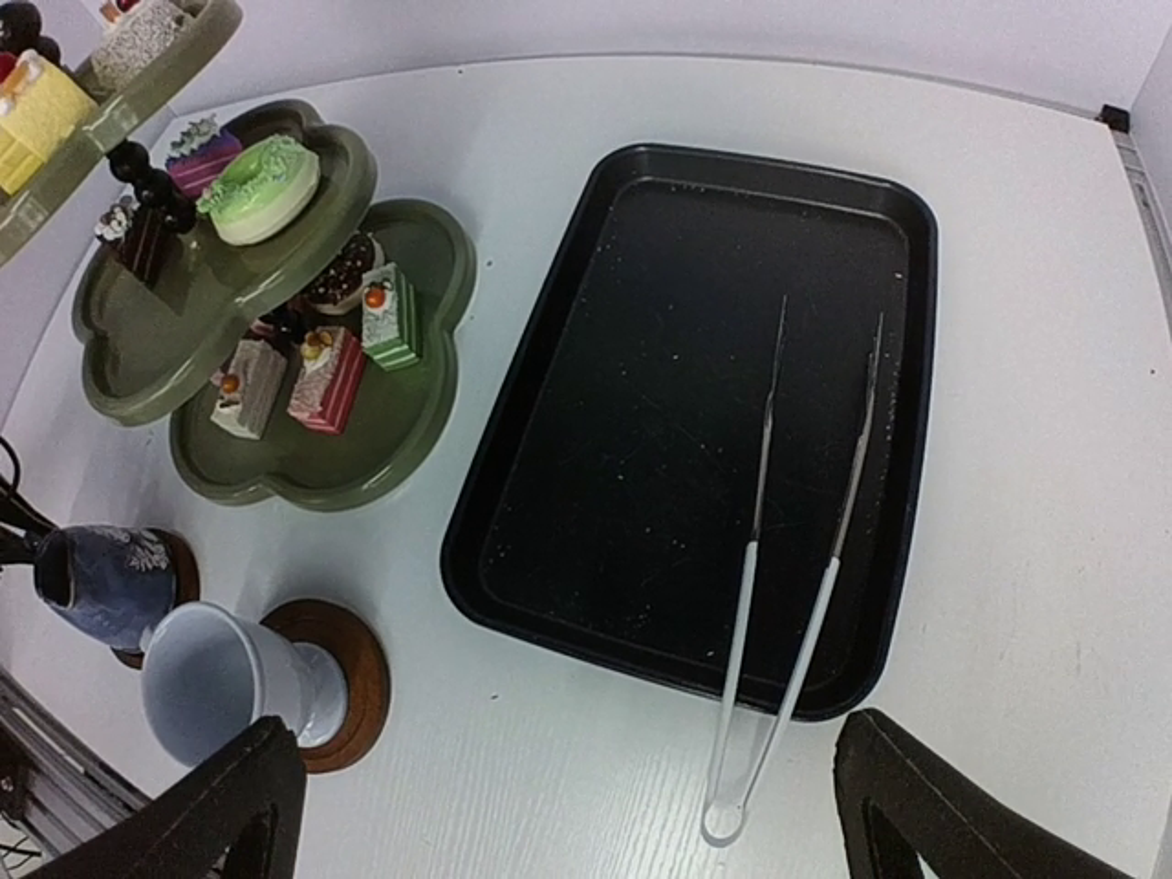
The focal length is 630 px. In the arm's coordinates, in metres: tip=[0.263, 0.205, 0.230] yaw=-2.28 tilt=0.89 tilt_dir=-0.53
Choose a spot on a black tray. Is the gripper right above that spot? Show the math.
Black tray: at (605, 517)
Spot straight below the gripper: (670, 715)
Error right in the picture ≈ -0.031 m
Error up in the picture ≈ 0.111 m
Picture right, in the arm's axes = (cos(yaw), sin(yaw)) = (cos(-2.28), sin(-2.28)) = (-0.651, -0.759)
Picture up, in the arm's axes = (-sin(yaw), cos(yaw)) = (0.759, -0.651)
Move = error right * picture right + error up * picture up = -0.031 * (-0.651, -0.759) + 0.111 * (0.759, -0.651) = (0.104, -0.049) m
Target = tip + move = (0.263, 0.205) + (0.104, -0.049) = (0.367, 0.156) m
Distance to move = sqrt(0.104^2 + (-0.049)^2) = 0.115 m
Lined up (within 0.02 m)? 0.115 >= 0.02, so no
